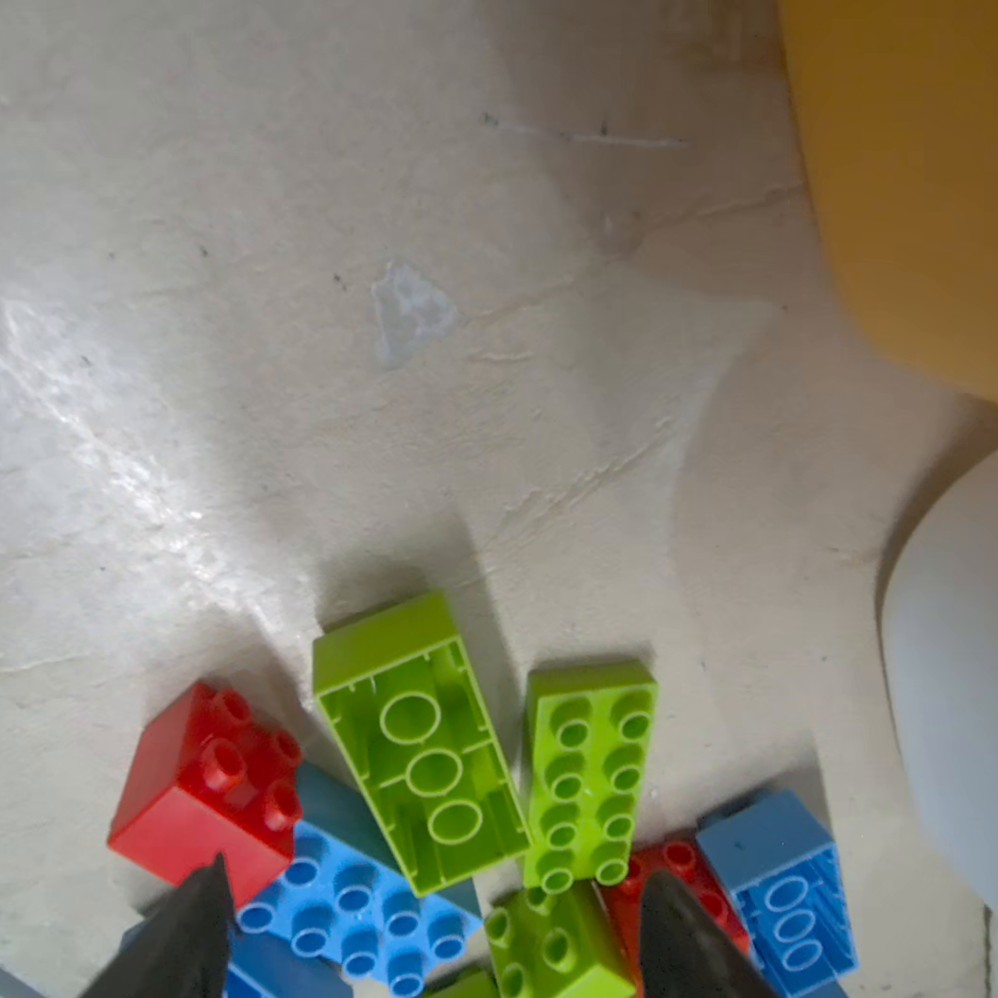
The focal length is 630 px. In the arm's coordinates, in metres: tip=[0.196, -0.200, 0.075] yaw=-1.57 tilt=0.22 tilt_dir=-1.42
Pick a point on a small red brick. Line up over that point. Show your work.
Small red brick: pixel (206, 785)
Spot straight below the gripper: (381, 713)
Error right in the image ≈ -0.035 m
Error up in the image ≈ -0.007 m
Image right, in the arm's axes = (cos(yaw), sin(yaw)) = (cos(-1.57), sin(-1.57)) = (0.001, -1.000)
Image up, in the arm's axes = (-sin(yaw), cos(yaw)) = (1.000, 0.001)
Move = error right * image right + error up * image up = -0.035 * (0.001, -1.000) + (-0.007) * (1.000, 0.001) = (-0.007, 0.035) m
Goal = tip + move = (0.196, -0.200) + (-0.007, 0.035) = (0.189, -0.165) m
Length of the move = sqrt((-0.007)^2 + 0.035^2) = 0.036 m
Lined up before the move (within 0.02 m)? 0.036 >= 0.02, so no
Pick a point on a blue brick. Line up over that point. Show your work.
Blue brick: pixel (357, 908)
Spot straight below the gripper: (381, 713)
Error right in the image ≈ -0.007 m
Error up in the image ≈ -0.053 m
Image right, in the arm's axes = (cos(yaw), sin(yaw)) = (cos(-1.57), sin(-1.57)) = (0.001, -1.000)
Image up, in the arm's axes = (-sin(yaw), cos(yaw)) = (1.000, 0.001)
Move = error right * image right + error up * image up = -0.007 * (0.001, -1.000) + (-0.053) * (1.000, 0.001) = (-0.053, 0.007) m
Goal = tip + move = (0.196, -0.200) + (-0.053, 0.007) = (0.143, -0.193) m
Length of the move = sqrt((-0.053)^2 + 0.007^2) = 0.053 m
Lined up before the move (within 0.02 m)? 0.053 >= 0.02, so no
